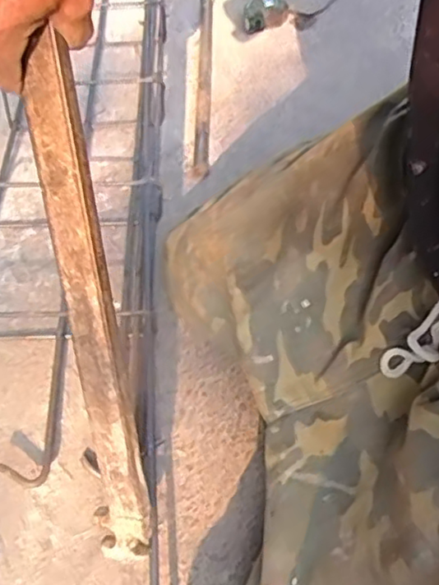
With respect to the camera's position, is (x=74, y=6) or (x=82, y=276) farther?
(x=82, y=276)

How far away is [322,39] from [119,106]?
15.60 inches

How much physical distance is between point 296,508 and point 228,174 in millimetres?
562

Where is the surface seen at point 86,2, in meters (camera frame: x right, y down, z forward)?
(-0.081, -0.176, 0.375)

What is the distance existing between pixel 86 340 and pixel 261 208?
23.3 cm

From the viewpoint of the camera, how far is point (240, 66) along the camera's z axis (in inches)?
43.52

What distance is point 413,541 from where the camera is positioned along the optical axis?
1.327 ft

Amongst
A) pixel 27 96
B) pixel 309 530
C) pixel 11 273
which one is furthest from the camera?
pixel 11 273

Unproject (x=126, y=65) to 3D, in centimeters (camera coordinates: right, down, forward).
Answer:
(-17.2, -41.5, 112.8)

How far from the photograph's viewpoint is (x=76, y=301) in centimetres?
46.3

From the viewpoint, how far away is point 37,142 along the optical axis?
1.395 feet

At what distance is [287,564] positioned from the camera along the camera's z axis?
0.481 meters

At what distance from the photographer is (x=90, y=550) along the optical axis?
2.008 ft

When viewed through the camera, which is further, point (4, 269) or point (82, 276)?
point (4, 269)

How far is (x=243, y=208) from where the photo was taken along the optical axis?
2.070 feet

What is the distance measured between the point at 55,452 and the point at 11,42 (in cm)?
44.3

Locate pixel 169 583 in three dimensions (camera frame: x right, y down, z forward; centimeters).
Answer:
(-4.9, 28.3, 59.7)

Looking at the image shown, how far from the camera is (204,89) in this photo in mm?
1045

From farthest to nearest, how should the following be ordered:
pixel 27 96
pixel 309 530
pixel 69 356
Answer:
1. pixel 69 356
2. pixel 309 530
3. pixel 27 96

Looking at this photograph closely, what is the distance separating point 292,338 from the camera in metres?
0.570

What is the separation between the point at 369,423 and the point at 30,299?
0.463m

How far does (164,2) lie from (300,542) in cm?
111.8

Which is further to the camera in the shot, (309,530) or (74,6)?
(309,530)
